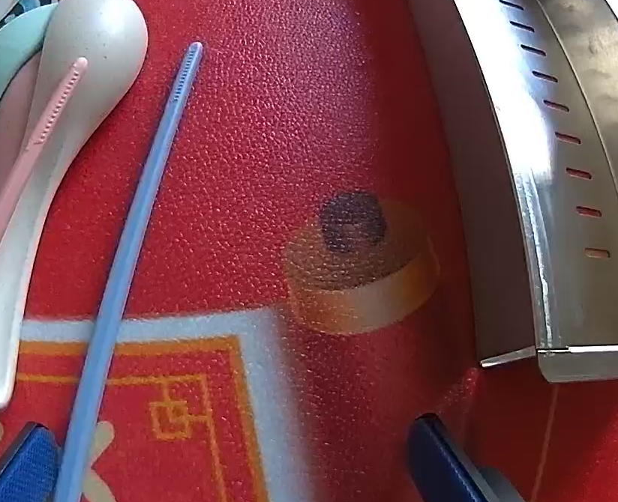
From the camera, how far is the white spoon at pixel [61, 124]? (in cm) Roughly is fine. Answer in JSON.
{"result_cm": 11}

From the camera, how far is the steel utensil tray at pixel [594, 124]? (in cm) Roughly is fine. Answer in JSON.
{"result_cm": 17}

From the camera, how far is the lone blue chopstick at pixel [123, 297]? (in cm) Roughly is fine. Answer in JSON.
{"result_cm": 12}

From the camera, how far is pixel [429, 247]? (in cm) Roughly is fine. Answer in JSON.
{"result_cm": 14}

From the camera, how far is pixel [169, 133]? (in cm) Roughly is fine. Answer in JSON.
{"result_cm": 14}

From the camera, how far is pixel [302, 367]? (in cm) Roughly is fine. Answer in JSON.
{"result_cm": 12}

